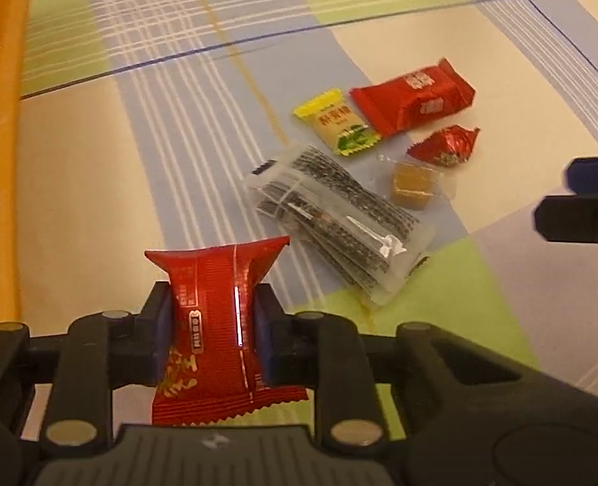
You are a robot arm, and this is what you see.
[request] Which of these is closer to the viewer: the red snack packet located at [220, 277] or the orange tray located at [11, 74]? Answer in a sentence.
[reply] Between the orange tray located at [11, 74] and the red snack packet located at [220, 277], the nearer to the camera turns out to be the red snack packet.
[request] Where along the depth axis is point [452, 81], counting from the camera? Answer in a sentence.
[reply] In camera coordinates, point [452, 81] has a depth of 260 millimeters.
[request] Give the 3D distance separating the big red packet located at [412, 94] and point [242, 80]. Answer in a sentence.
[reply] The distance separating the big red packet located at [412, 94] and point [242, 80] is roughly 101 millimeters.
